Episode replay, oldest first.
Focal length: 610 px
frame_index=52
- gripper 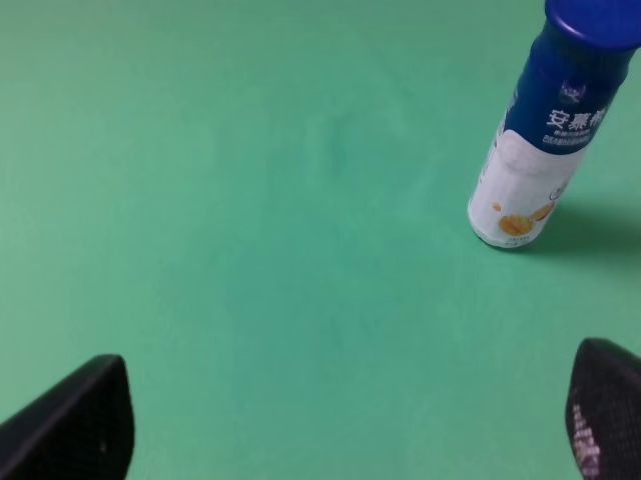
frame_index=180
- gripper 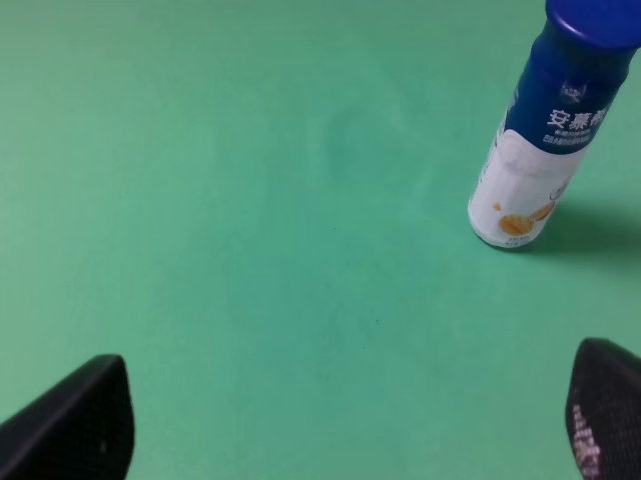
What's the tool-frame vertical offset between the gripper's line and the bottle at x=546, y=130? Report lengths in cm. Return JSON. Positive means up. {"up_cm": 1.3}
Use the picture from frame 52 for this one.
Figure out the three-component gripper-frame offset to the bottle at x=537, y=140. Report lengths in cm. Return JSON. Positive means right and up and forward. {"right_cm": 9.9, "up_cm": 0.7, "forward_cm": 18.6}
